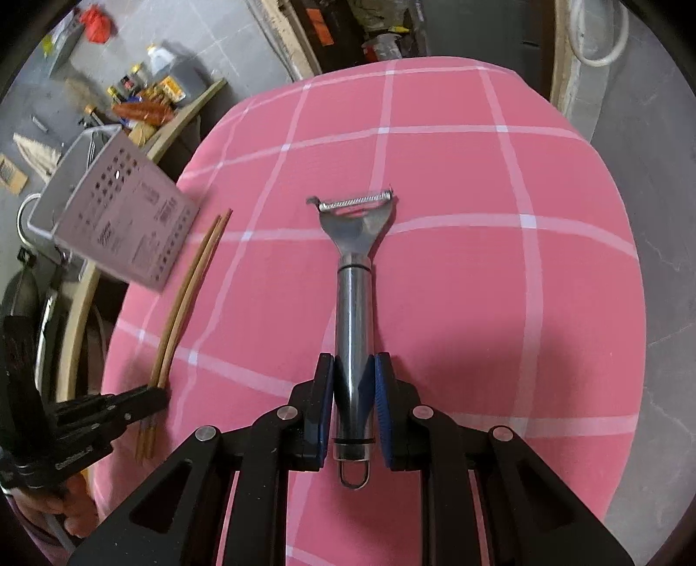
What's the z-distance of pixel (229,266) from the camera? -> around 19.5 centimetres
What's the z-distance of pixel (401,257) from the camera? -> around 14.8 centimetres
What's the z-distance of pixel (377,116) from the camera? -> around 20.5 centimetres
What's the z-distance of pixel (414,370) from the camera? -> around 12.1 centimetres
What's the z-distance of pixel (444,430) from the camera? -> around 6.8 centimetres
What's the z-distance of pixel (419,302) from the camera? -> around 13.3 centimetres
